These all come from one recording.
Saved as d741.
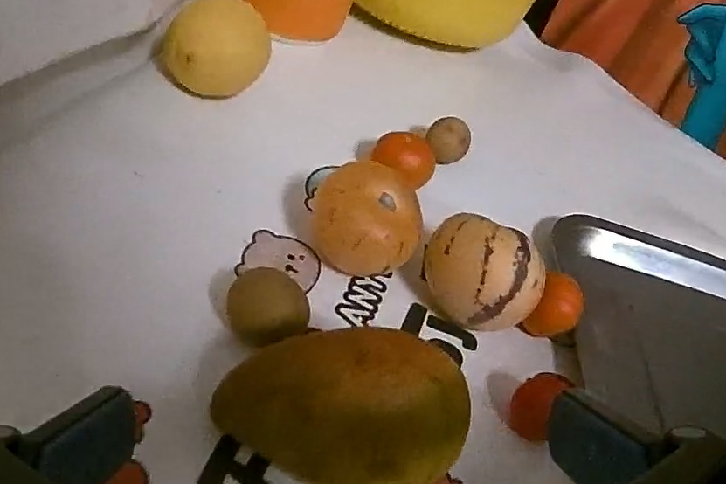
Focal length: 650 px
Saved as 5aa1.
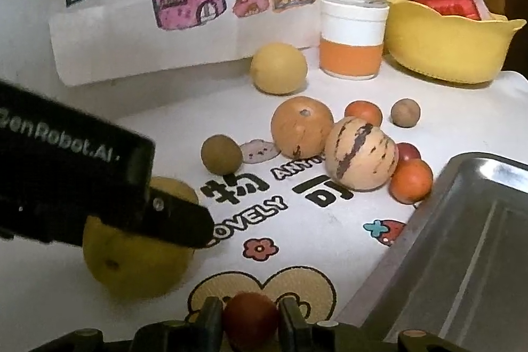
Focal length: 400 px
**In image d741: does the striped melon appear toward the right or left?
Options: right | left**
right

